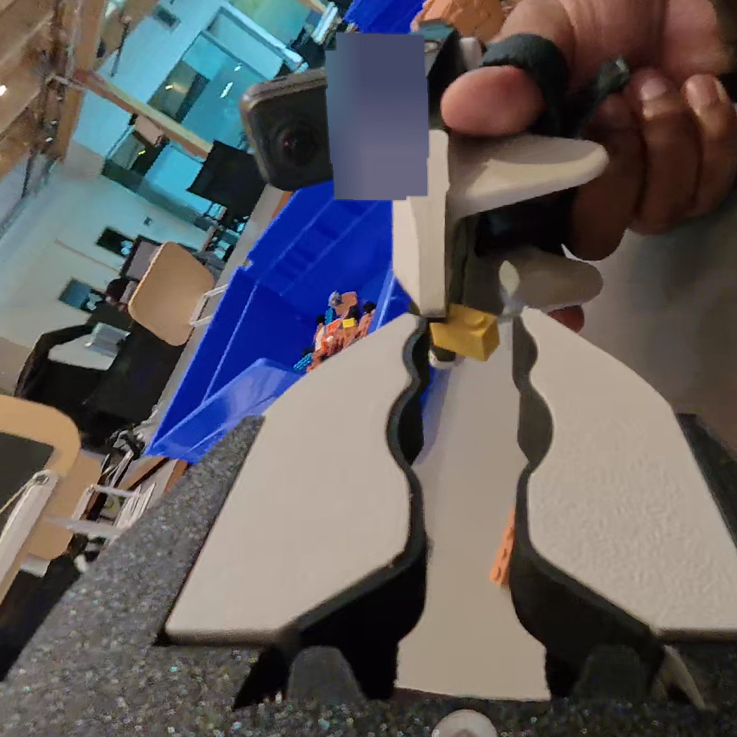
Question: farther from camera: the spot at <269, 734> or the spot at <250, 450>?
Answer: The spot at <250, 450>

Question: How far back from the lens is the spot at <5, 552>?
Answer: 23.1 inches

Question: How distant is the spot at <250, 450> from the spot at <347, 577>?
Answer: 1.2 inches

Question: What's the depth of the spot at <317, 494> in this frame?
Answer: 3.2 inches

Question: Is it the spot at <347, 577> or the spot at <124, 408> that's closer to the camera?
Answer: The spot at <347, 577>

